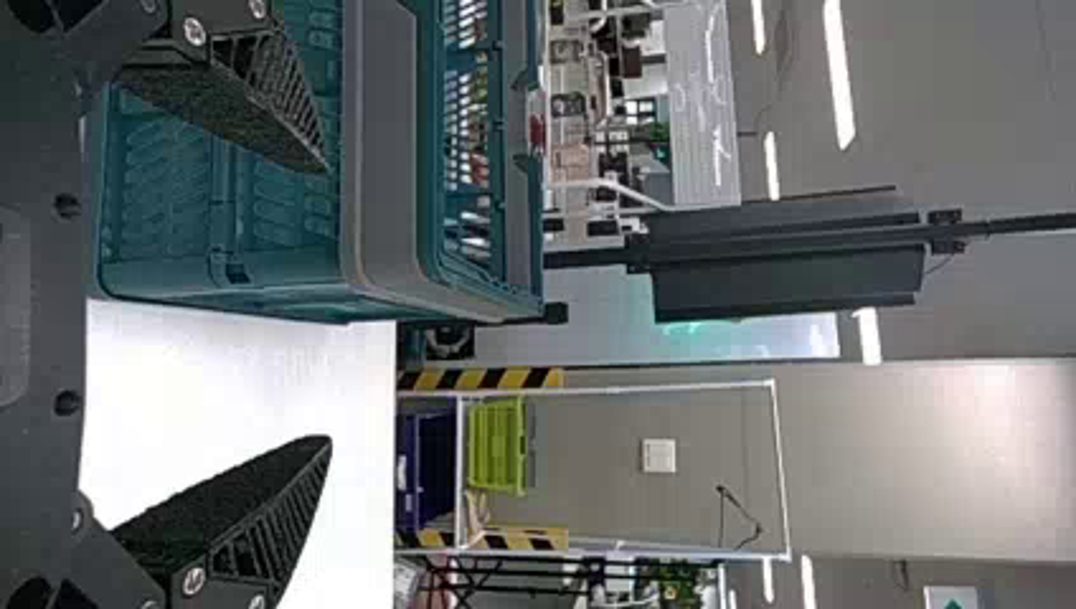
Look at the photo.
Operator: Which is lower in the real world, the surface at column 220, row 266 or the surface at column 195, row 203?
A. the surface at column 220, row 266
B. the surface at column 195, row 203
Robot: B
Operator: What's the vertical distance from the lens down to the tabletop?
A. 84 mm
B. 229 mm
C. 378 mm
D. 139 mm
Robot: C
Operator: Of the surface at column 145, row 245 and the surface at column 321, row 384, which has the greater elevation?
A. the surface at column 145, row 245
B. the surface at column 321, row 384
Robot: A
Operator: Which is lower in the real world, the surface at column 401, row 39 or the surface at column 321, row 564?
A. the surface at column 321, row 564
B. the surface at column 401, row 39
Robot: A
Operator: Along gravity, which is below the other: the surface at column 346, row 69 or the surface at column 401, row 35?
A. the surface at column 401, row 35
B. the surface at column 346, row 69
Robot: B
